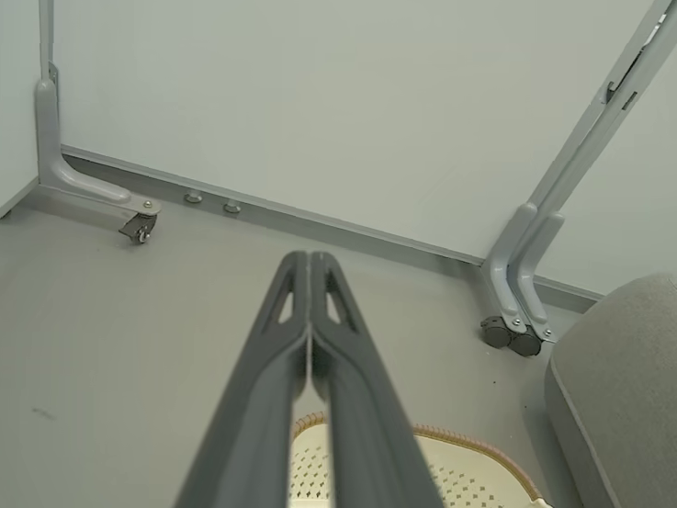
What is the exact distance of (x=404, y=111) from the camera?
0.836m

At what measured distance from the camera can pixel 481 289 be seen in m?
1.075

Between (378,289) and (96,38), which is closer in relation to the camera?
(96,38)

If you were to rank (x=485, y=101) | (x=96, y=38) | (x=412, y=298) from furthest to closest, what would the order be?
(x=412, y=298)
(x=485, y=101)
(x=96, y=38)

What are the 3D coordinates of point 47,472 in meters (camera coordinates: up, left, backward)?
(-0.250, 0.330, -0.479)

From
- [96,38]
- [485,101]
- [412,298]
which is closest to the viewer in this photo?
[96,38]

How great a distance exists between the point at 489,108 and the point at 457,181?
0.496 feet

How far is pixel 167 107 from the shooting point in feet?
2.628

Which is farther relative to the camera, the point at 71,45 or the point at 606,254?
the point at 606,254

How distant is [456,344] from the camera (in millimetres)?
895

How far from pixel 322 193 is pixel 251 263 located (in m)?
0.206

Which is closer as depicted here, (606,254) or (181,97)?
(181,97)

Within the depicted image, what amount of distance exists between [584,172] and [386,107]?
0.420 meters

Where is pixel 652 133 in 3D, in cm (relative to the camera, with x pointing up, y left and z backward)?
(22.7, -59.1, -88.5)

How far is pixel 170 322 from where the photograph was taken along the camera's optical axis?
69.9 centimetres

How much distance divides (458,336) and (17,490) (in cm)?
74.9

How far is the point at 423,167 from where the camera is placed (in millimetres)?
904

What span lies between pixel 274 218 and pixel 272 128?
22.6 cm

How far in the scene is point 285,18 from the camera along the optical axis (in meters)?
0.729

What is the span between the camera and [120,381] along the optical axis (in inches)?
23.44

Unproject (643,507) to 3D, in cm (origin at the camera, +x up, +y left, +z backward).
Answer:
(-29.1, -34.9, -53.8)

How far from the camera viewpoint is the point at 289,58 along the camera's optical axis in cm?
76.7

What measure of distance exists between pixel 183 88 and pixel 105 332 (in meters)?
0.445
